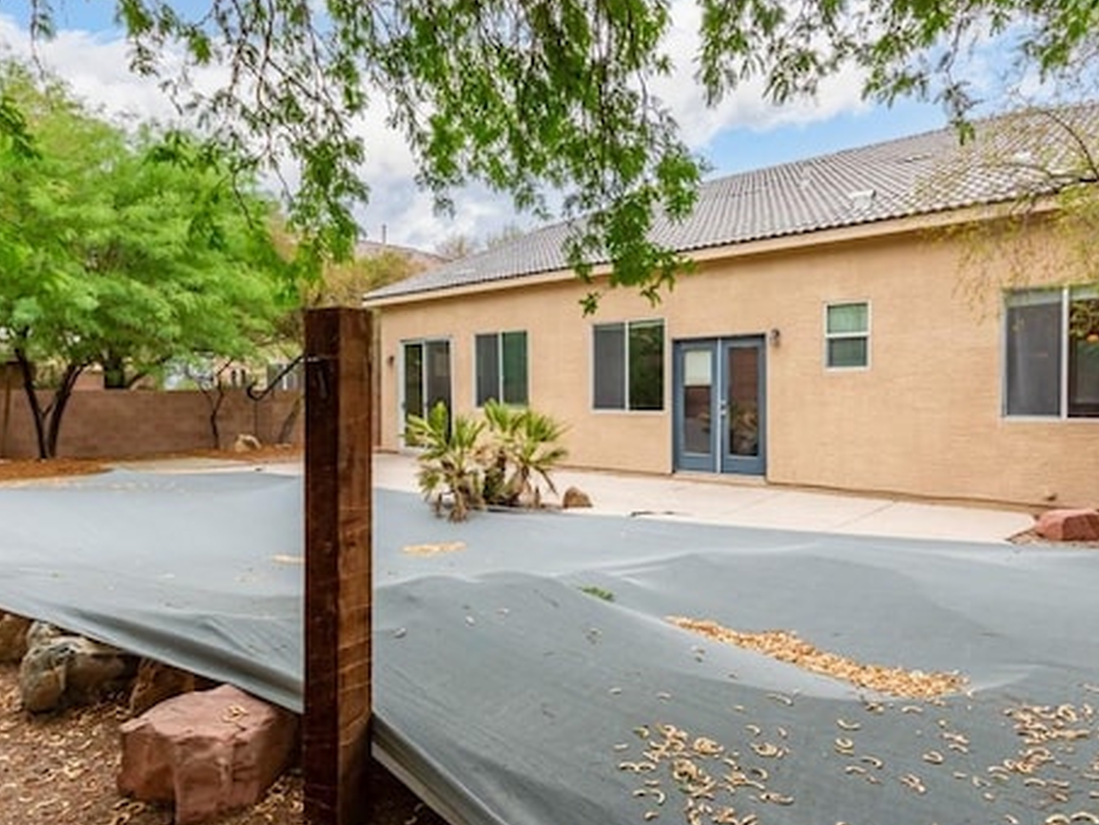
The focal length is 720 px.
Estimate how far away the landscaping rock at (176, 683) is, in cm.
250.8
